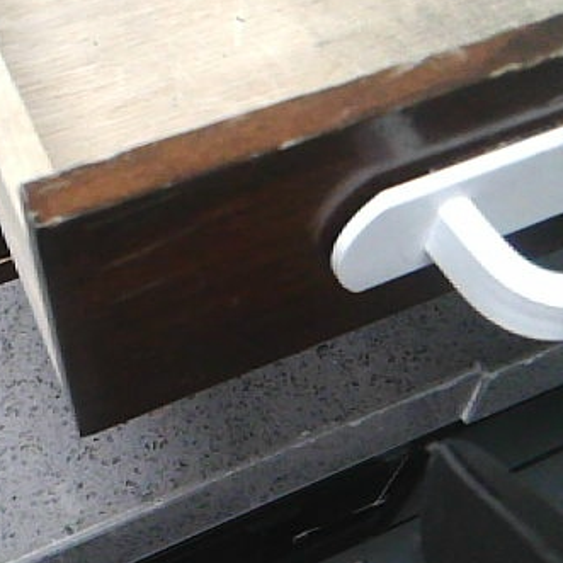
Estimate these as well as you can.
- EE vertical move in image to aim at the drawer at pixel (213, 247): up
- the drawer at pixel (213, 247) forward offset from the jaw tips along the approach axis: 5 centimeters
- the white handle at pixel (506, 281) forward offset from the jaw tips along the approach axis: 4 centimeters
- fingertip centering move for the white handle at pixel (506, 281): right: 6 centimeters, then up: 1 centimeter
